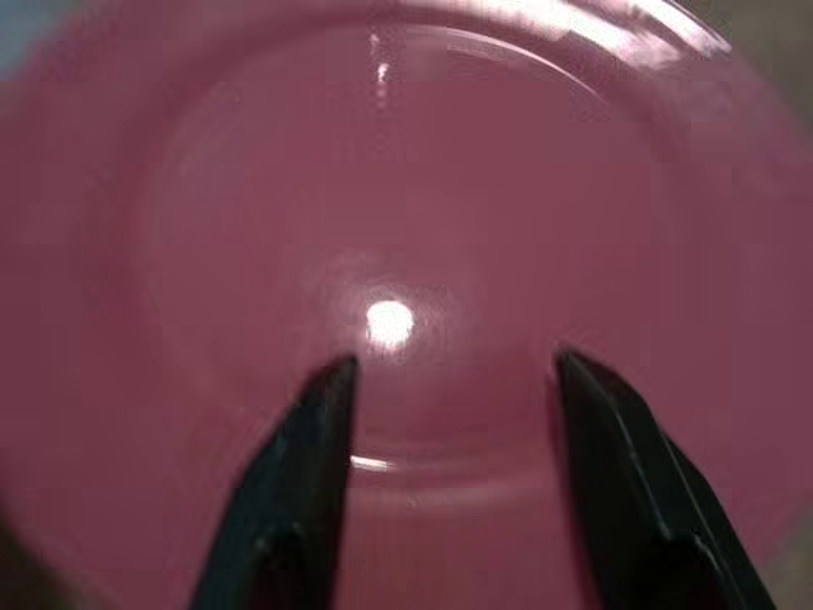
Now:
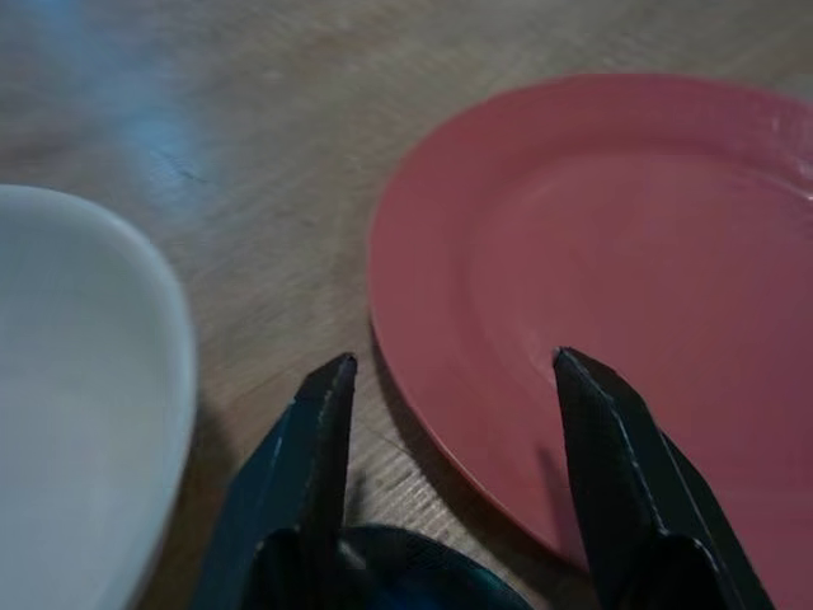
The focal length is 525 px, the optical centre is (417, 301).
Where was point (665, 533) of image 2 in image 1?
on the gripper
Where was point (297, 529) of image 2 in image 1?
on the gripper
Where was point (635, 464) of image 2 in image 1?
on the gripper
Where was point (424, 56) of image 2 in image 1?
out of view
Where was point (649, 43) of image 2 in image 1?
out of view
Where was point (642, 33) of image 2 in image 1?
out of view
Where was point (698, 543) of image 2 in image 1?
on the gripper
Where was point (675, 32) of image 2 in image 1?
out of view
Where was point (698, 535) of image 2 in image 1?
on the gripper
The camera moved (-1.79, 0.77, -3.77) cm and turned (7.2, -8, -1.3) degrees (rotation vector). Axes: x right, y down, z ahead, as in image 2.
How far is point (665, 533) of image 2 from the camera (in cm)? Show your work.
Same point in image 1: it moves with the camera, so can't triangulate
Estimated depth: about 6.5 cm
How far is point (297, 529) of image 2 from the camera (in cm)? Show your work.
Same point in image 1: it moves with the camera, so can't triangulate
Estimated depth: about 6.6 cm
